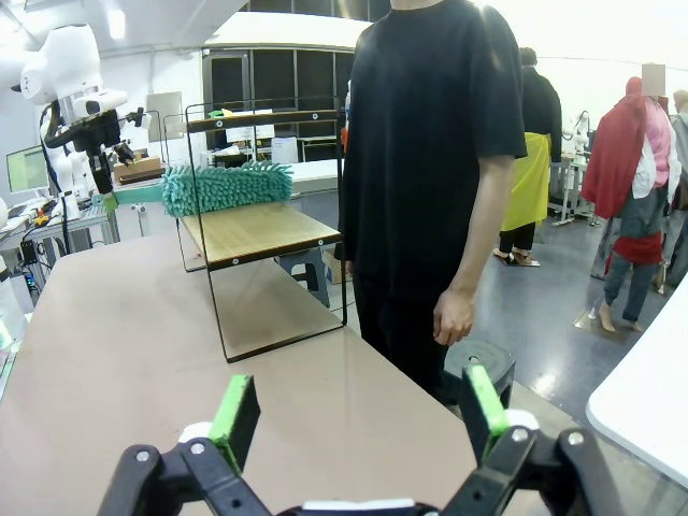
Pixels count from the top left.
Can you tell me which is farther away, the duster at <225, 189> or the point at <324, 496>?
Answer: It would be the duster at <225, 189>.
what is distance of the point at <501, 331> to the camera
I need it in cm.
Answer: Around 208.8 centimeters.
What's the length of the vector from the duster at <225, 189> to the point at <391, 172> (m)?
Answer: Roughly 0.326 meters.
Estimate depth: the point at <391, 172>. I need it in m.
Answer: Maybe 0.697 meters.
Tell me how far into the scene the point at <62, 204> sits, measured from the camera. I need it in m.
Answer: Maybe 1.930 meters.
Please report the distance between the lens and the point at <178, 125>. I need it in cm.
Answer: 558.2 centimeters.
